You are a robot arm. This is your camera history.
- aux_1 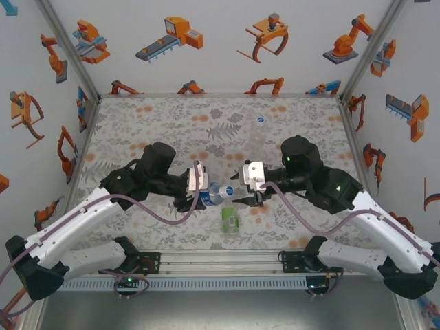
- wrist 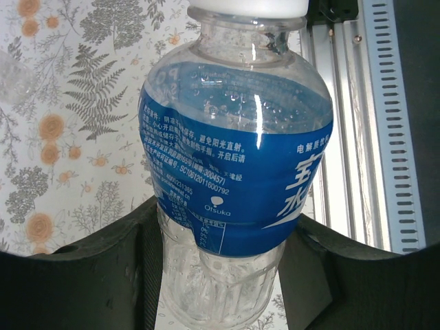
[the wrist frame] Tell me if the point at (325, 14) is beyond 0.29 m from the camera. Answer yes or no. Yes
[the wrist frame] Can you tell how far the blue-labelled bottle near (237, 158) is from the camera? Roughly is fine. 0.07 m
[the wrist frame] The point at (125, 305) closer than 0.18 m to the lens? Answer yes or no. Yes
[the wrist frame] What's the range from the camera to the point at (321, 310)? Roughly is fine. 0.07 m
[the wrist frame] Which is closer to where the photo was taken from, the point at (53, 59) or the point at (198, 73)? The point at (198, 73)
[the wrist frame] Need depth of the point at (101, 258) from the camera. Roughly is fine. 0.07 m
